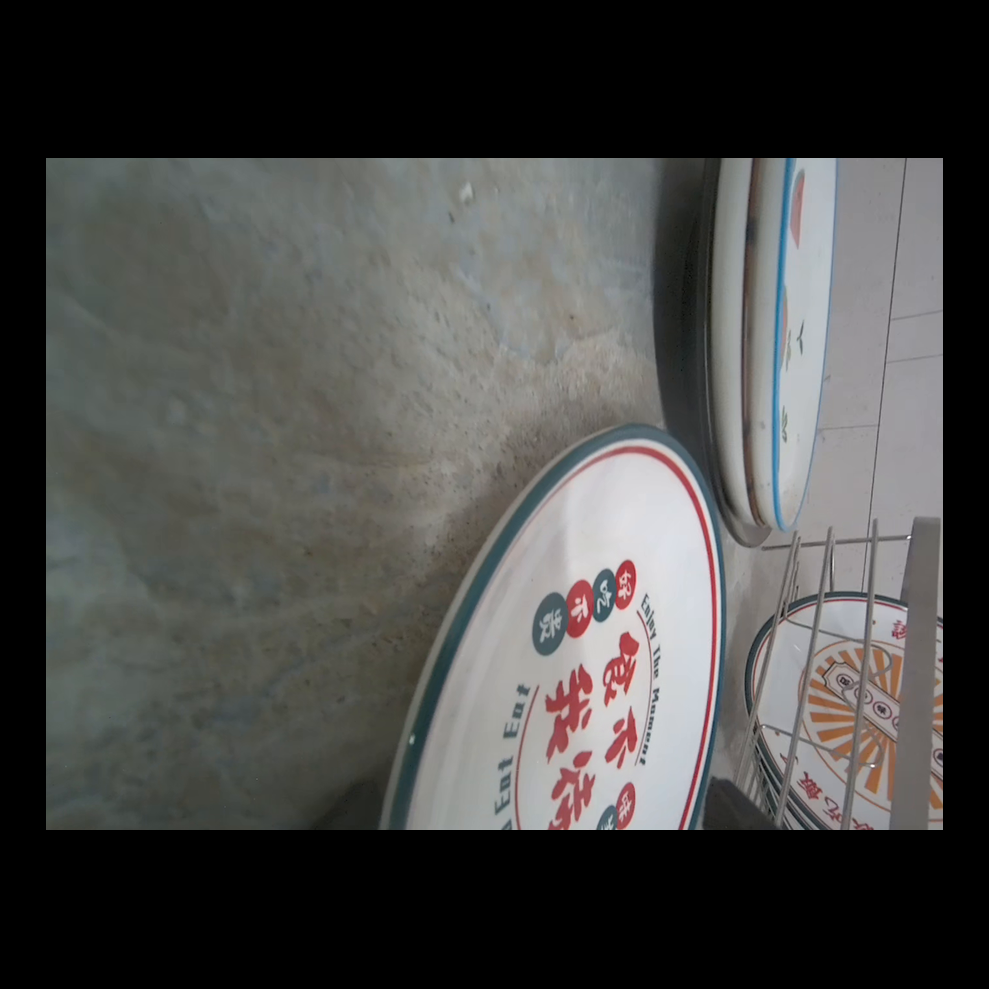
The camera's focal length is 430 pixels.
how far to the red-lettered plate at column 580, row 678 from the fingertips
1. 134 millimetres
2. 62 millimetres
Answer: 2
